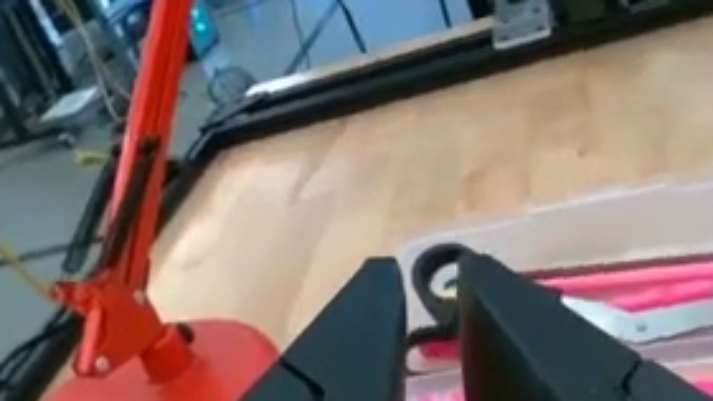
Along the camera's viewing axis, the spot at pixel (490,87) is 27.0 inches out.
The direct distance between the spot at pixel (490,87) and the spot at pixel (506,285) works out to 23.9 inches.
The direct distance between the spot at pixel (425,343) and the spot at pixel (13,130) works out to 177.3 inches.
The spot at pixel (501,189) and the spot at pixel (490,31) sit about 10.8 inches from each other.
